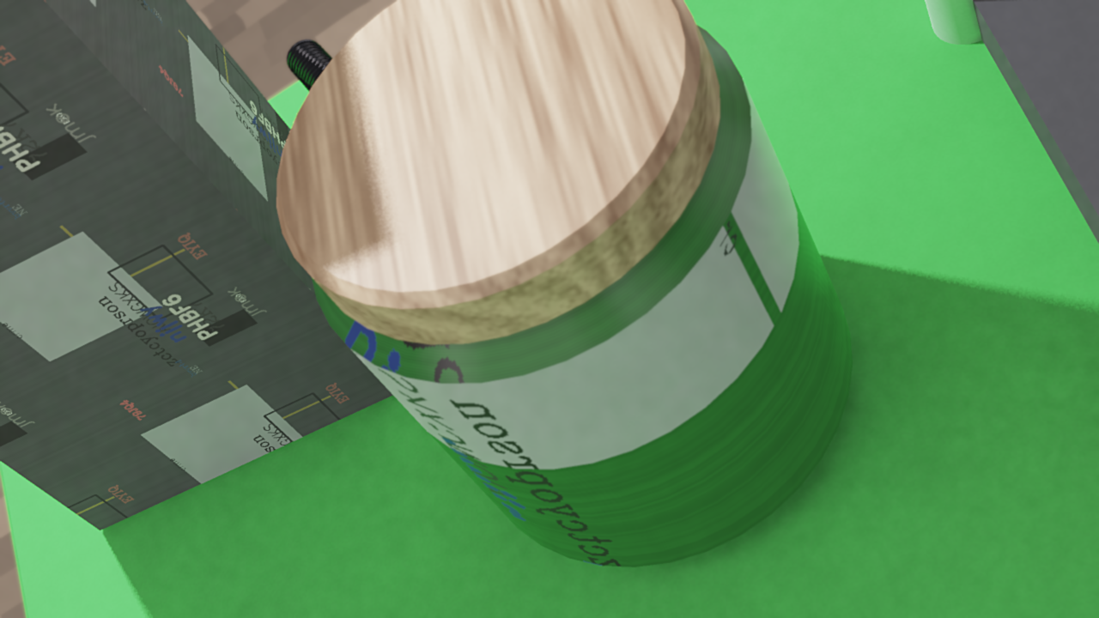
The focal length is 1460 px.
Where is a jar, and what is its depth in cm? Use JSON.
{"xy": [573, 266], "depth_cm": 23.1}
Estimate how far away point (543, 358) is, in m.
0.242
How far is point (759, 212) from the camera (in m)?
0.255
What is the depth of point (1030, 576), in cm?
27.5
